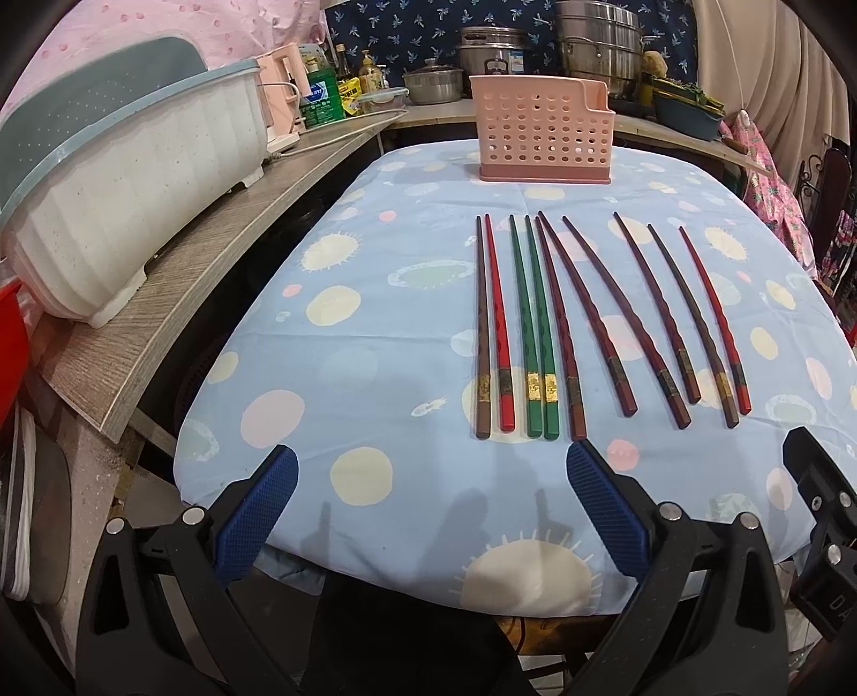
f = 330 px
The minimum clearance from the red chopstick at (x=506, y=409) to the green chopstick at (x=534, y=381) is 0.3 inches.
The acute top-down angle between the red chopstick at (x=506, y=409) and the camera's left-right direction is 85°.
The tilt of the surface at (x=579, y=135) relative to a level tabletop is 89°.
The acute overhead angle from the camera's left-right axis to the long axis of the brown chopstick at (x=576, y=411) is 83°.
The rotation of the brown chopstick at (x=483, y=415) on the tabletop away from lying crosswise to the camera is 84°.
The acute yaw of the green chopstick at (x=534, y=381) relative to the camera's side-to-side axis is 83°.
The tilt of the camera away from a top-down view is 41°.
